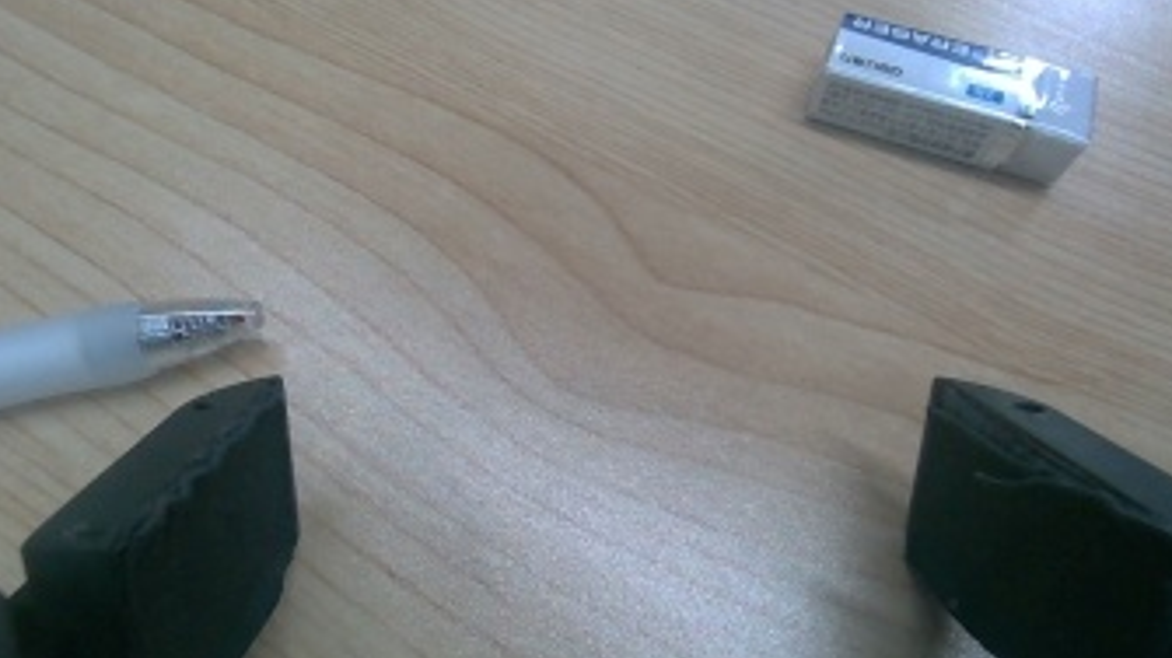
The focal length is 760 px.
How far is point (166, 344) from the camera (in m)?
0.107
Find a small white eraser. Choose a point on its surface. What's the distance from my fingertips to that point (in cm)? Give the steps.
Where the fingertips would meet: at (597, 418), depth ~ 11.2 cm
Small white eraser: at (963, 103), depth ~ 12.4 cm
Forward = object depth - fingertip depth = 12.4 - 11.2 = 1.2 cm
Right of the fingertips ~ 6.1 cm
Down from the fingertips ~ -5.1 cm
Distance = sqrt(forward**2 + right**2 + down**2) = sqrt(1.2**2 + 6.1**2 + (-5.1)**2) = 8.0 cm
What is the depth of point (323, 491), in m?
0.105
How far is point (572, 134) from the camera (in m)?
0.136
